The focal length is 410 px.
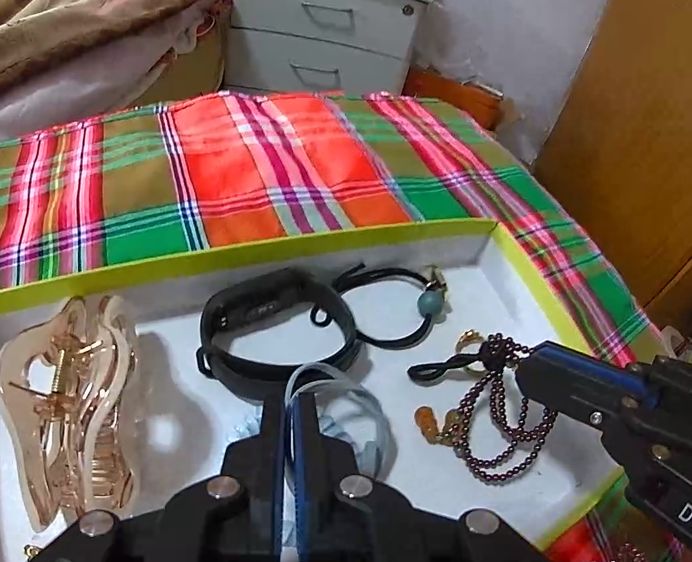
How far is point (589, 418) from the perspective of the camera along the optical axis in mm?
125

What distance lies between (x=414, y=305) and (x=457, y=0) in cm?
122.1

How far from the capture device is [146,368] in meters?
0.149

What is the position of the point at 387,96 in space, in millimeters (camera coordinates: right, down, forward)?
(45, -181, 372)

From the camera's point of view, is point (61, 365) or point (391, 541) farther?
point (61, 365)

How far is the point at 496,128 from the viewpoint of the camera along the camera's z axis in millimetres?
1108

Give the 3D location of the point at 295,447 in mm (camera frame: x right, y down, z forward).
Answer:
(-12, 41, 94)

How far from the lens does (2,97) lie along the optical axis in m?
0.295

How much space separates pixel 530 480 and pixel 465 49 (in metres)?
1.213

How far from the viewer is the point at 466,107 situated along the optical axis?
3.434ft

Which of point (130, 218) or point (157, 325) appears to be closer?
point (157, 325)

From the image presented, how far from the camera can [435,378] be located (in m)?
0.178

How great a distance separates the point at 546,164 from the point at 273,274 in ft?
4.589

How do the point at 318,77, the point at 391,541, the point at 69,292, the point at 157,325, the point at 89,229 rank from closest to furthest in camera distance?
the point at 391,541
the point at 69,292
the point at 157,325
the point at 89,229
the point at 318,77

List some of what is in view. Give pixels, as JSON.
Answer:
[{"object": "beaded necklace", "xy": [504, 428]}, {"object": "grey hair tie", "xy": [359, 408]}]

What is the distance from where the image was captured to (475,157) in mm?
334

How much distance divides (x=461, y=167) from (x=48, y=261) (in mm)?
297

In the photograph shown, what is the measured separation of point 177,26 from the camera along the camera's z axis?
0.567 m
